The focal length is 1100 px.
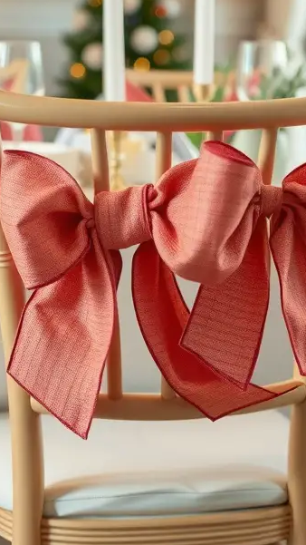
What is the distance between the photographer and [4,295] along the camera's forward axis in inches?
45.0

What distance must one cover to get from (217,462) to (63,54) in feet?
13.5

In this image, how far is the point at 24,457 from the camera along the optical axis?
115cm

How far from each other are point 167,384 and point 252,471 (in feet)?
0.54

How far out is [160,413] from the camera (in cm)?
115

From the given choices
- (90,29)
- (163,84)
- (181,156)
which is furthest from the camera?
(90,29)

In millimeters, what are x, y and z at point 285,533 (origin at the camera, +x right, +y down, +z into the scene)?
(144, 284, 1220)

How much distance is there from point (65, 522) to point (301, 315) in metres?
0.35

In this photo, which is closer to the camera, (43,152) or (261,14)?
(43,152)

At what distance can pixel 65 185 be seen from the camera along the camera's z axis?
0.99m

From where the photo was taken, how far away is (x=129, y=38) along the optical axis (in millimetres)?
4489

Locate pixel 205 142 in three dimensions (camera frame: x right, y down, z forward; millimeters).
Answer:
(45, -109, 926)

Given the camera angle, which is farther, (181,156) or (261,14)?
(261,14)

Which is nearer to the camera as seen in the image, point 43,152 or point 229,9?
point 43,152

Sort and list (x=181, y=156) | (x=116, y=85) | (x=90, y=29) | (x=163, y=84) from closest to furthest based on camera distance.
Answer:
(x=116, y=85), (x=181, y=156), (x=163, y=84), (x=90, y=29)

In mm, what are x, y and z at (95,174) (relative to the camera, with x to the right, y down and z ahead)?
(-54, -92, 1033)

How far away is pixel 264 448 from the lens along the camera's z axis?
129cm

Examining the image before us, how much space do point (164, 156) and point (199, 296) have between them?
14 cm

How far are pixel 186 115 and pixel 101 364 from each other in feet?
0.81

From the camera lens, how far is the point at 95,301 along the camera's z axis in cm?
105

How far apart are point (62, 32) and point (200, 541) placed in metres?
4.19

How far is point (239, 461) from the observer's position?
1.25m

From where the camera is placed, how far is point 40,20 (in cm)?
508
